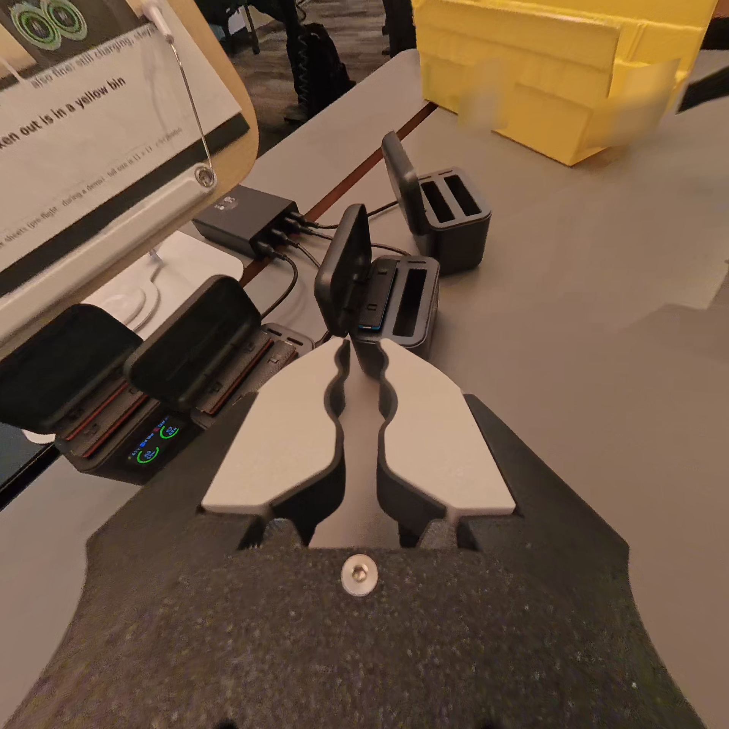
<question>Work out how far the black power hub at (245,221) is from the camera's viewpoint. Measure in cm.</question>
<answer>31.0 cm</answer>
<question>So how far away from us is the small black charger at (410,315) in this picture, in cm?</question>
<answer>19.8 cm</answer>
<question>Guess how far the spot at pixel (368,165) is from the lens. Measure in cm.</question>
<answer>37.7 cm</answer>
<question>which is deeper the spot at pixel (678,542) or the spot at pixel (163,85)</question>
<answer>the spot at pixel (163,85)</answer>
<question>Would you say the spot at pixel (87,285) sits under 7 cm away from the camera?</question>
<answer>no</answer>
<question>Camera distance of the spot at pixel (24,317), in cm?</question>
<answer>15.3 cm</answer>
